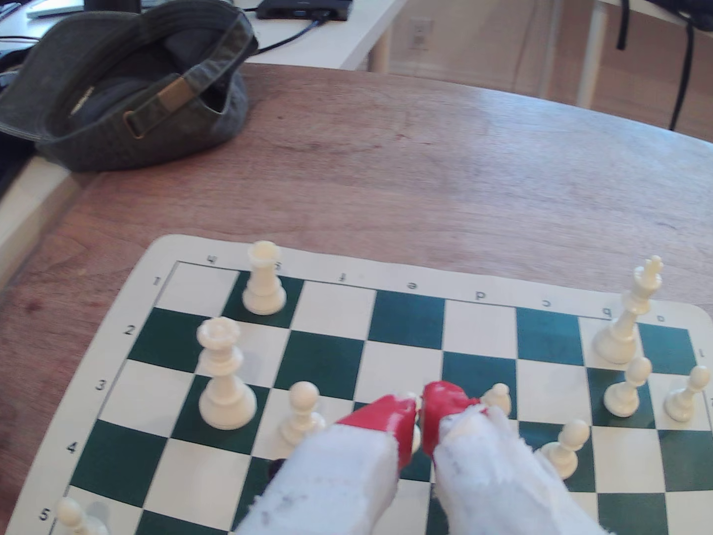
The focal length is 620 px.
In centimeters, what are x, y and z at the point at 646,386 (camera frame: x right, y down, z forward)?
(14.7, 6.0, 27.4)

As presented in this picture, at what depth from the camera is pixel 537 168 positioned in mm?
425

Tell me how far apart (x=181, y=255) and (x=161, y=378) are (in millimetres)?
88

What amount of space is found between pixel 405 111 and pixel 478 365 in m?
0.26

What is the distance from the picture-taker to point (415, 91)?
0.51 meters

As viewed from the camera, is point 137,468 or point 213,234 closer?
point 137,468

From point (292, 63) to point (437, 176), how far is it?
10.21 inches

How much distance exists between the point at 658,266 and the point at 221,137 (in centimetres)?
29.5

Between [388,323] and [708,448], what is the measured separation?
0.589 feet

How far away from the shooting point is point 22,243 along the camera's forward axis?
1.204 feet

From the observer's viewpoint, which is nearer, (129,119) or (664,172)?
(129,119)

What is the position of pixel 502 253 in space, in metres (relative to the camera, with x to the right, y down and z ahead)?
(0.084, -0.008, 0.348)

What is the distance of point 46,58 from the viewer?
0.44 meters

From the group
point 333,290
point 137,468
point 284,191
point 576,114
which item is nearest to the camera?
point 137,468

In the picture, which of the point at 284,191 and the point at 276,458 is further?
the point at 284,191

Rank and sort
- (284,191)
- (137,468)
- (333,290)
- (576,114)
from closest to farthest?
(137,468) → (333,290) → (284,191) → (576,114)

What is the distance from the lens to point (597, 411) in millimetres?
262

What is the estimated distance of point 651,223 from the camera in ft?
1.27

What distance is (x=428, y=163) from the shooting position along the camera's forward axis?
1.373 ft

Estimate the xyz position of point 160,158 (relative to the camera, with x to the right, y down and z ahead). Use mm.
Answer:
(-135, -75, 395)

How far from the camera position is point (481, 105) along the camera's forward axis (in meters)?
0.50

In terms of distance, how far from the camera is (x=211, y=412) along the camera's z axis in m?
0.24

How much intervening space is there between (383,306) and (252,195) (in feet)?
0.41
